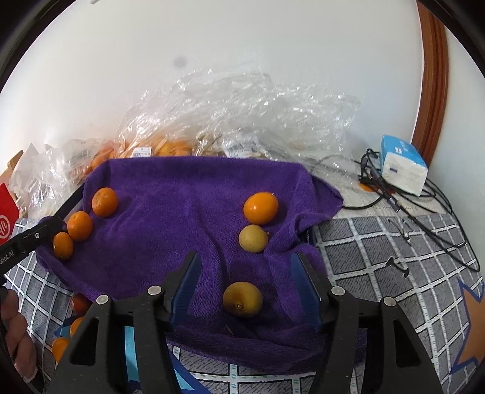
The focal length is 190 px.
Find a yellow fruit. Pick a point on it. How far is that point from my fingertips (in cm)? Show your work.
Where the fingertips would meet: pixel (247, 257), depth ≈ 12.9 cm
Yellow fruit: pixel (253, 238), depth ≈ 15.5 cm
Ahead = object depth − fingertip depth = 15.5 − 12.9 = 2.6 cm
Right of the fingertips ≈ 0.6 cm
Down from the fingertips ≈ -1.0 cm
Total distance = √(ahead² + right² + down²) = √(2.6² + 0.6² + (-1.0)²) = 2.8 cm
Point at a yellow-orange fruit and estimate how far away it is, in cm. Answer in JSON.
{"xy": [242, 299], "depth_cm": 11.0}
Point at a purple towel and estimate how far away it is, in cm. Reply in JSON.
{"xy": [182, 205], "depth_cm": 21.1}
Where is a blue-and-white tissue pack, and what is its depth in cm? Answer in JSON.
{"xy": [402, 170], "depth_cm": 22.5}
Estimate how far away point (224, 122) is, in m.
0.284
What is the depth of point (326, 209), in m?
0.200
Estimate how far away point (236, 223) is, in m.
0.190
